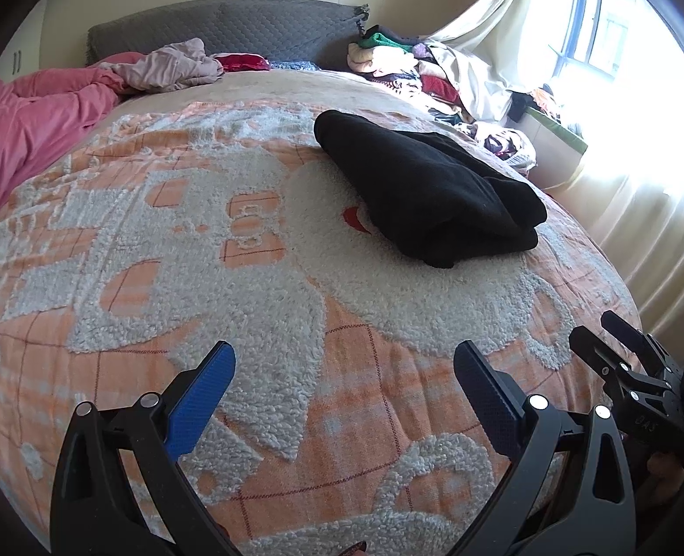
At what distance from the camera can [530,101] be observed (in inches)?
49.03

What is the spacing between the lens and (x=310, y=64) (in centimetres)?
142.7

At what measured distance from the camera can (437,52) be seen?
1.261m

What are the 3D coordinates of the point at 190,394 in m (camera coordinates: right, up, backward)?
(-0.048, -0.037, -0.071)

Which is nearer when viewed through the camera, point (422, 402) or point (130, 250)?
point (422, 402)

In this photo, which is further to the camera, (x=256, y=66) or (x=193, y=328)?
(x=256, y=66)

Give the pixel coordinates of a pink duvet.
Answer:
(45, 119)

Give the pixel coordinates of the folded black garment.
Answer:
[426,197]

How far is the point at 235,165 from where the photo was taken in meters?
0.272

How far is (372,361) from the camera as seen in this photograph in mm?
141

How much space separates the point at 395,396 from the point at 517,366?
0.333 feet

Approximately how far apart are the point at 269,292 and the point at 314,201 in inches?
4.69

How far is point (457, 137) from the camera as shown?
59.4 cm

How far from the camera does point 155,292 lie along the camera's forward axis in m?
0.143

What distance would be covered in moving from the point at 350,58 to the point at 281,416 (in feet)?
7.072

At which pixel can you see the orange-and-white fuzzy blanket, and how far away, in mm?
(264,298), 155 mm

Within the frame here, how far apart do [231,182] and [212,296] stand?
15.1 centimetres

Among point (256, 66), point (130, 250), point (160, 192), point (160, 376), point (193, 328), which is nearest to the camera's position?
point (160, 376)

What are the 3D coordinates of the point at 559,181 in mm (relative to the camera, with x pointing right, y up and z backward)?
(1348, 586, -1188)

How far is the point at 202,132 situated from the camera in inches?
12.41
